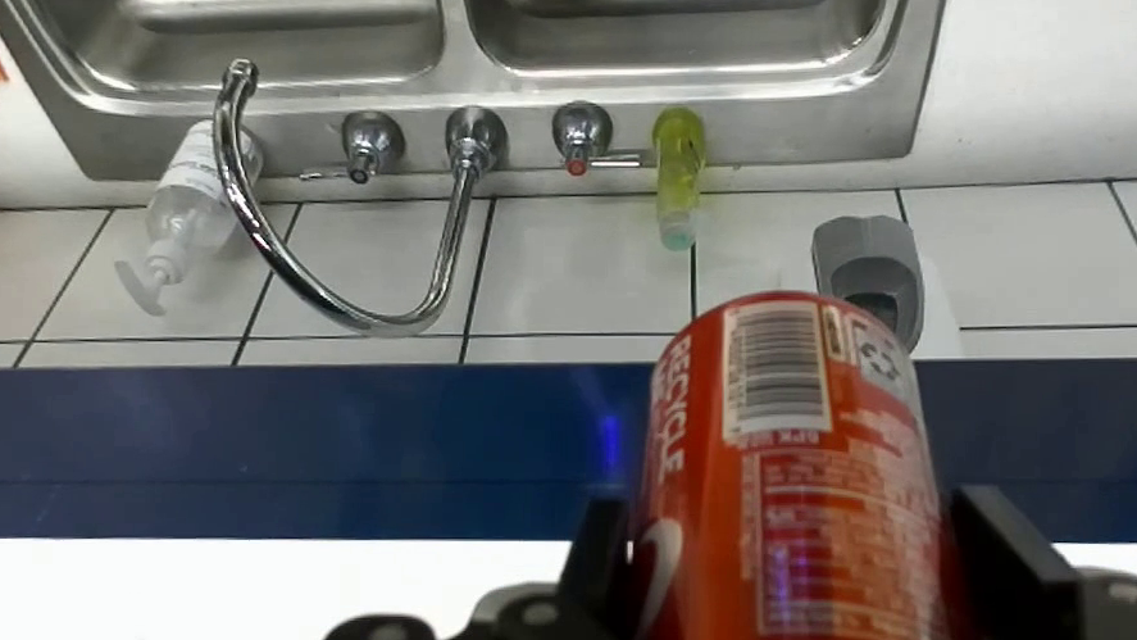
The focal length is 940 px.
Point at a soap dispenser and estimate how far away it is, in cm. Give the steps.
Position in the image: (869, 262)
Endpoints: (814, 282), (923, 282)
Size in the image = 923 − 814 = 109 px
Actual size ≈ 7.9 cm
Depth = focal length × actual size / size in the image = 940 × 7.9 / 109 = 68.1 cm
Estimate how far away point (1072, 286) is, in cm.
83.3
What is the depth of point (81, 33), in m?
0.878
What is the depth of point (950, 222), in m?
0.898
